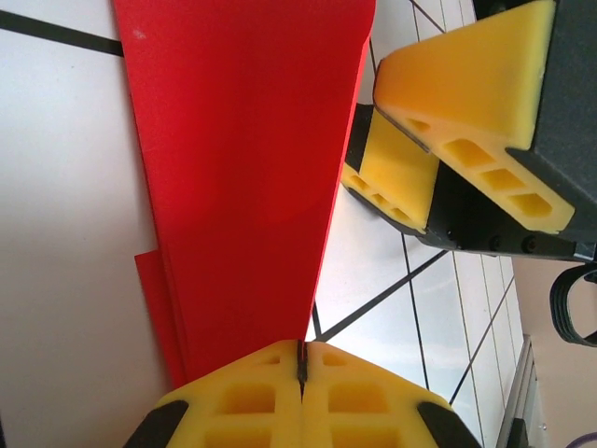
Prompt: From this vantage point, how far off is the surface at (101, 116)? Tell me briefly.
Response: Somewhere near 87 mm.

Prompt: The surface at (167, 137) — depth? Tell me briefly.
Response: I'd say 96 mm.

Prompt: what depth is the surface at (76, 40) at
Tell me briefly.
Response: Its depth is about 84 mm.

